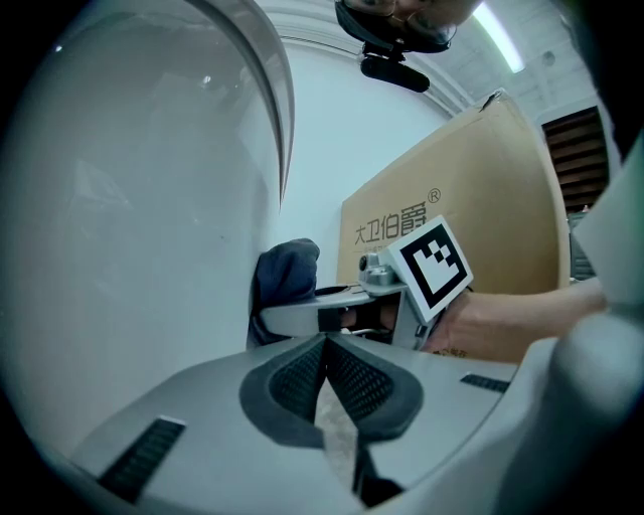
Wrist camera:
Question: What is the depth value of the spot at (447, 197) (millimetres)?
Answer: Around 247 millimetres.

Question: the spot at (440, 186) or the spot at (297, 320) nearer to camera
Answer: It's the spot at (297, 320).

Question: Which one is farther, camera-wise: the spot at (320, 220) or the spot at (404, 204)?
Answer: It's the spot at (320, 220).

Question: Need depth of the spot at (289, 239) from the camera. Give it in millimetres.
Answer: I'd say 753 millimetres.

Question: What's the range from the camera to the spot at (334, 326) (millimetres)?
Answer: Maybe 114 millimetres.

